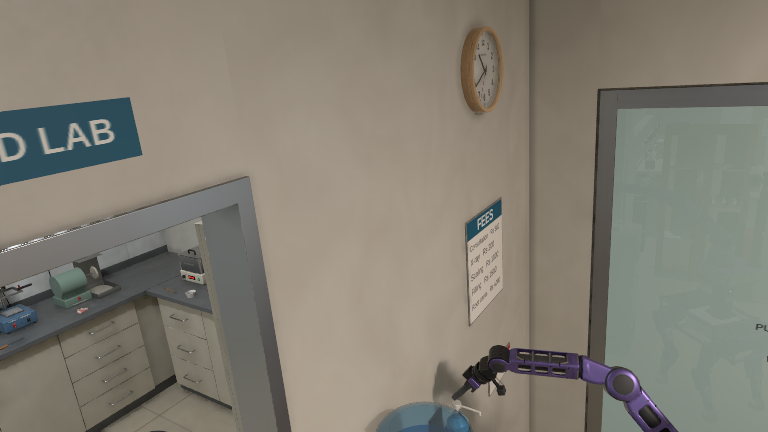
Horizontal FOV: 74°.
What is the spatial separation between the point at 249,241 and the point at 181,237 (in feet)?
11.774

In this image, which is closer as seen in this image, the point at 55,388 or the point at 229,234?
the point at 229,234

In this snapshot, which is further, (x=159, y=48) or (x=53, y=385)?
(x=53, y=385)

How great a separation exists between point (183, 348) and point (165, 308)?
0.319 meters

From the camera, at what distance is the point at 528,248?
2.588 meters

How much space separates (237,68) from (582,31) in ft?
5.722

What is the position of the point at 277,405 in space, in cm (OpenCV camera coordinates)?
(-23.2, 41.2, 110.4)

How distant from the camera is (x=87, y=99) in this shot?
0.725 metres

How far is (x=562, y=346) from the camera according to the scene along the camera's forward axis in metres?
2.657

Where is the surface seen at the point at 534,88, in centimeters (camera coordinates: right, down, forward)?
(69.7, -59.1, 235.1)

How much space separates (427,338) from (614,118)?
130.1 cm

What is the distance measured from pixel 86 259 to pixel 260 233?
3203 millimetres

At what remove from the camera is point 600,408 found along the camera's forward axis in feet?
8.706

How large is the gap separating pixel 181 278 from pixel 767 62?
12.037 feet

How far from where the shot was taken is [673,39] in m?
2.006

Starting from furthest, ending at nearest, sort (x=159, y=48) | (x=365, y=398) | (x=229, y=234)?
(x=365, y=398) → (x=229, y=234) → (x=159, y=48)

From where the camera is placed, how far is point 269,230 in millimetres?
1049

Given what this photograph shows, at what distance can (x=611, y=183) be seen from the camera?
7.542ft

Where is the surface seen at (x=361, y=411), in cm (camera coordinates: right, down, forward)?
(-6.2, 54.2, 140.8)

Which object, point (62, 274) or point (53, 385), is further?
point (62, 274)

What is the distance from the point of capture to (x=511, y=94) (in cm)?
217.4

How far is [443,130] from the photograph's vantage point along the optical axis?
1669mm

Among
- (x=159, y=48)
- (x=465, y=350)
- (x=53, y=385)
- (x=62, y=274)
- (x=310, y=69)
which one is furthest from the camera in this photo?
(x=62, y=274)
